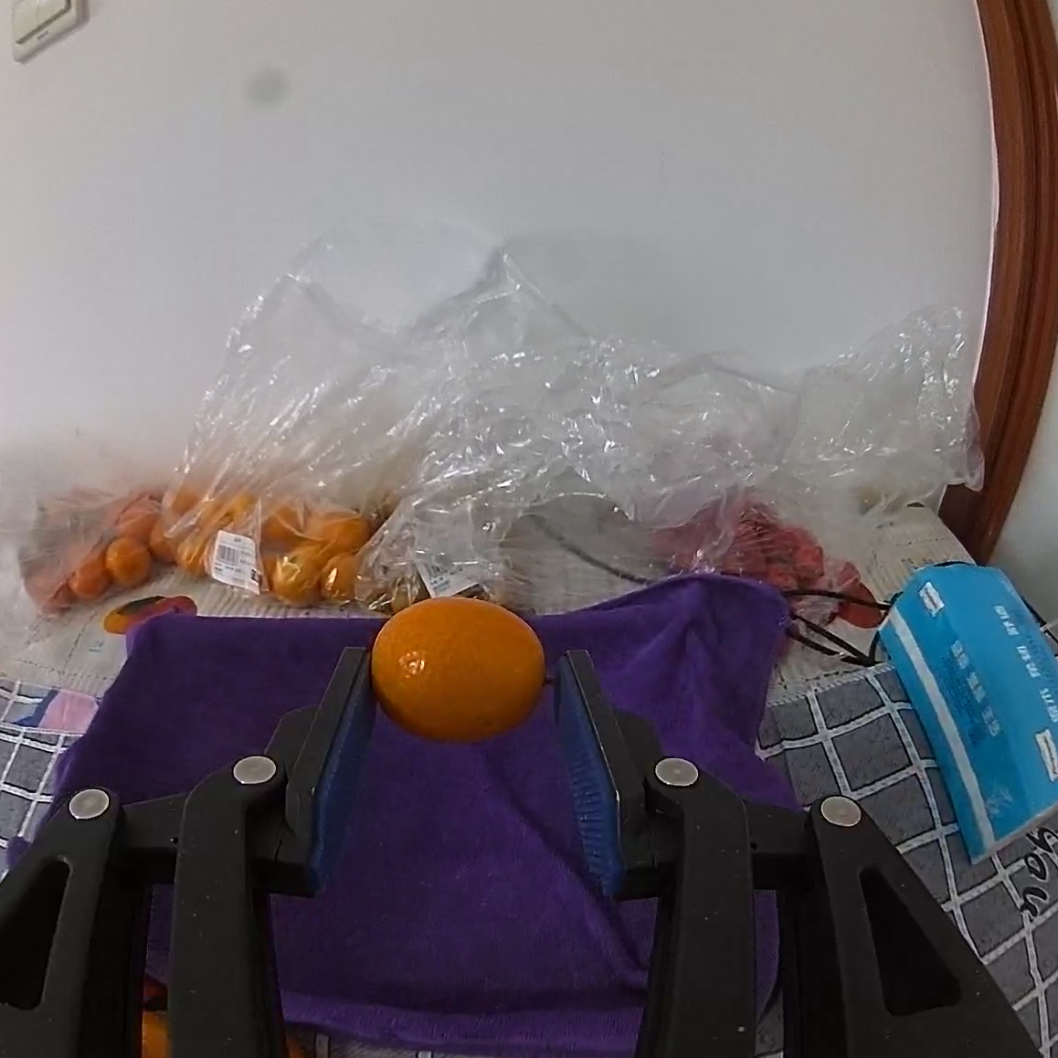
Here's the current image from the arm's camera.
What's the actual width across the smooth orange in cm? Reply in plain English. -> Looks like 3.5cm.
